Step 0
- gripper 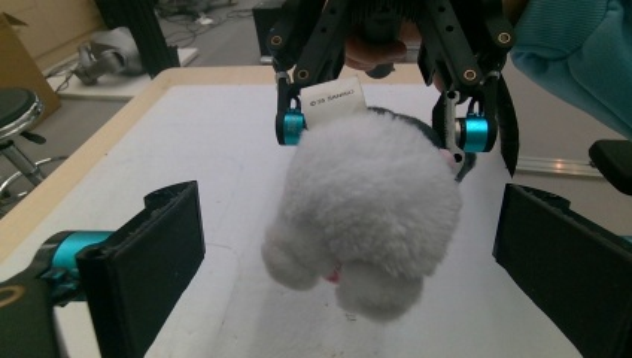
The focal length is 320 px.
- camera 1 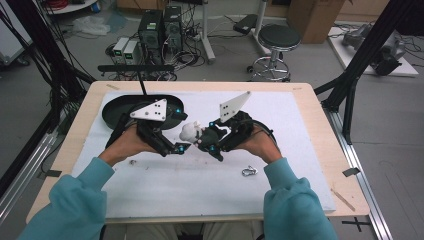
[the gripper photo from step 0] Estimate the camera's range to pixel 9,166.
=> The camera is 1552 millimetres from pixel 9,166.
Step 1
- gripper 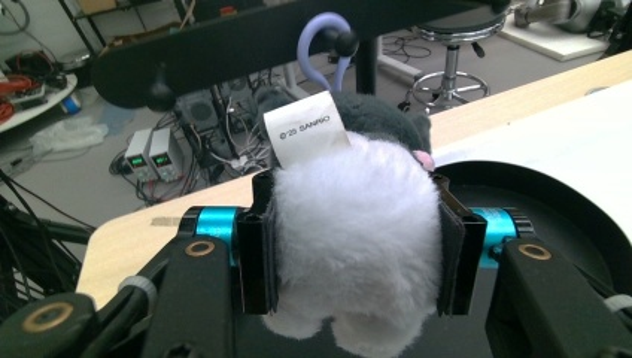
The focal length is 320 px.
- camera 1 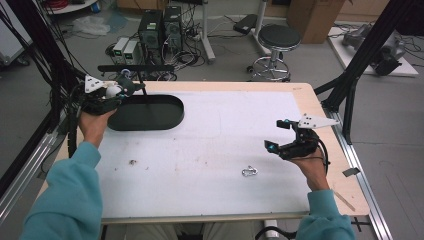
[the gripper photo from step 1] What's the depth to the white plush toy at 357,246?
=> Looks like 76 millimetres.
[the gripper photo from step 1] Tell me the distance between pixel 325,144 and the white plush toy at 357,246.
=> approx 34 millimetres
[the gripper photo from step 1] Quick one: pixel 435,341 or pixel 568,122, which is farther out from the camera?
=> Pixel 568,122.
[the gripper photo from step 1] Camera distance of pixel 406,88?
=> 1723 millimetres, roughly.
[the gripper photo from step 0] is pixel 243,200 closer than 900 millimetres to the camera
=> yes
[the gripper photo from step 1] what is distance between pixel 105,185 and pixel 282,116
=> The distance is about 1720 millimetres.
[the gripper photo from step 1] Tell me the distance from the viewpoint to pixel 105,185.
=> The depth is 1513 millimetres.
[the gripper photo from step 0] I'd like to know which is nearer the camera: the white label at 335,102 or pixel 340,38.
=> The white label at 335,102 is closest.
